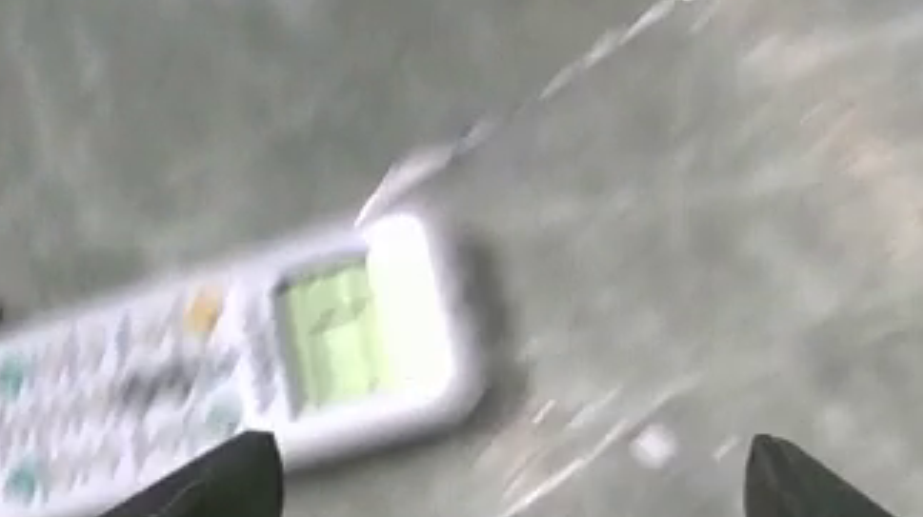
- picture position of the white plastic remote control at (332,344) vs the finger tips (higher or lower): higher
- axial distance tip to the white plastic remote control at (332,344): 3 inches
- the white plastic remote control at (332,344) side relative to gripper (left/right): left
